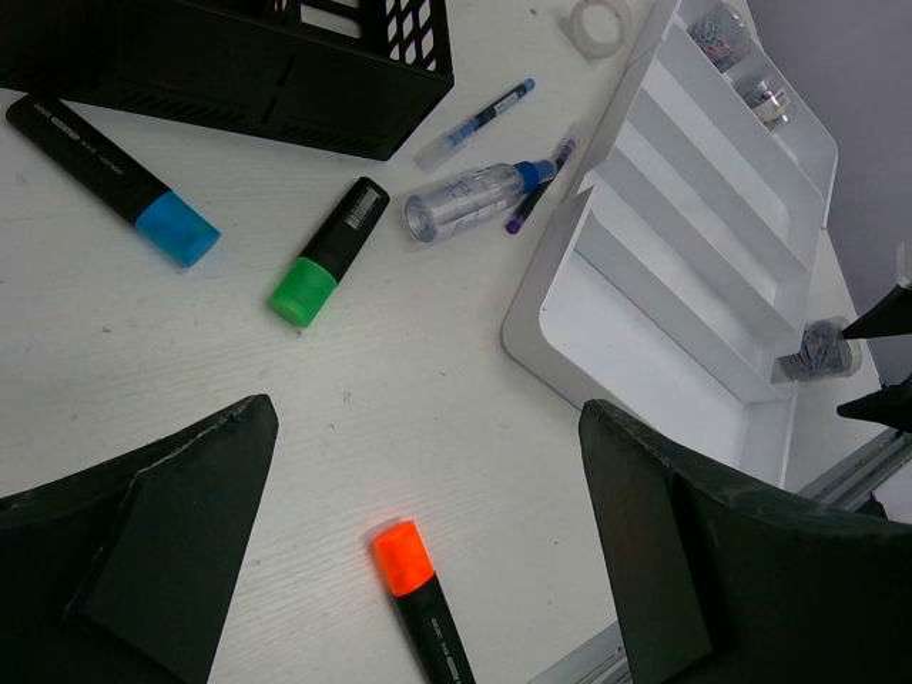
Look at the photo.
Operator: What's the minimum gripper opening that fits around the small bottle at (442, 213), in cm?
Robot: Something like 3.1 cm.
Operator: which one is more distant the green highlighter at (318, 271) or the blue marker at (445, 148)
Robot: The blue marker is deeper.
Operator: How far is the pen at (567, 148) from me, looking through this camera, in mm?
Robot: Looks like 455 mm.
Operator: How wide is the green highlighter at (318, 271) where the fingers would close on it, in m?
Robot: That'd be about 0.026 m.
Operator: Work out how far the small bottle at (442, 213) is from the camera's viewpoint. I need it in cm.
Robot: Around 35.1 cm.
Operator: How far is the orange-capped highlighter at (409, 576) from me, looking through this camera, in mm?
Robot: 306 mm from the camera.
